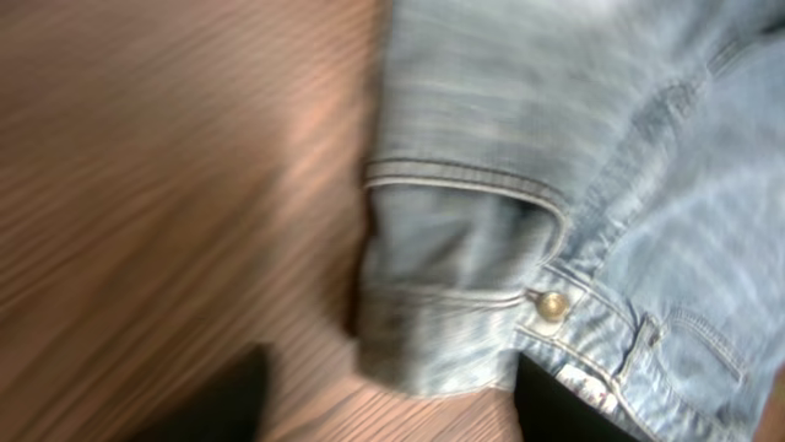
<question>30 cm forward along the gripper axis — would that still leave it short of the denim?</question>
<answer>no</answer>
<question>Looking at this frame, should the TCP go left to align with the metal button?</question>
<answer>no</answer>
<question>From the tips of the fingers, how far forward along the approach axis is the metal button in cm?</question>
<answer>13.2</answer>
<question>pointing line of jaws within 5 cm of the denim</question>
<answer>no</answer>
